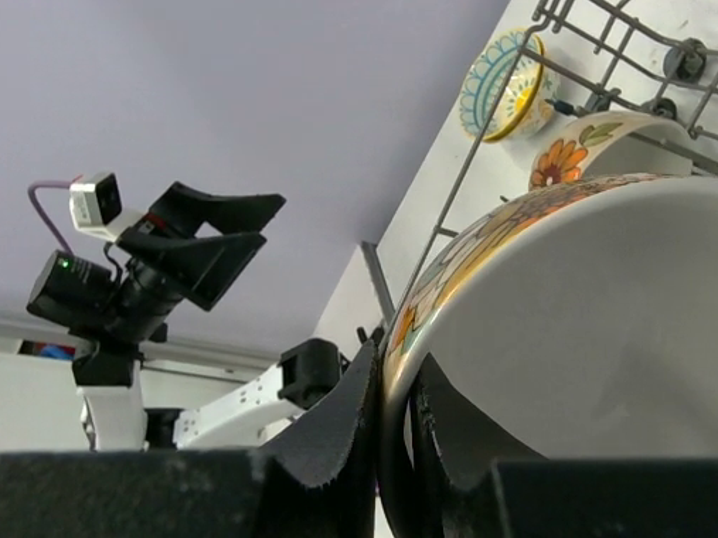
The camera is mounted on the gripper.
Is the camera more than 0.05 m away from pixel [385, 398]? yes
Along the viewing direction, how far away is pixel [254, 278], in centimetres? It's roughly 100.0 cm from the lens.
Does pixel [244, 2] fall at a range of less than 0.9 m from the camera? yes
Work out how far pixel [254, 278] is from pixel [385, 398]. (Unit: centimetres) About 90.6 cm, straight-line.
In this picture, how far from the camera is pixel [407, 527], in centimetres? Around 11.6 cm.
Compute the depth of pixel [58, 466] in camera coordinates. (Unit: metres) About 0.036 m from the camera.
